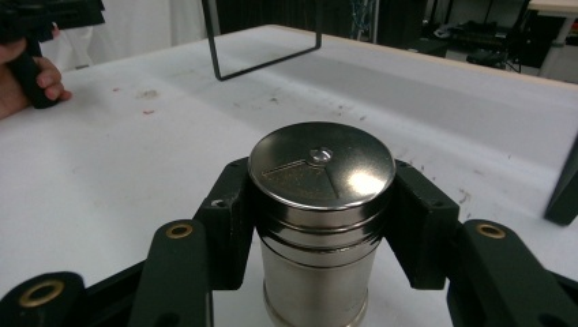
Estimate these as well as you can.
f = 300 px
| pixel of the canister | (321, 218) |
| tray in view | No. |
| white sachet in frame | No. |
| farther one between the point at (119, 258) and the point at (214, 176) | The point at (214, 176). |
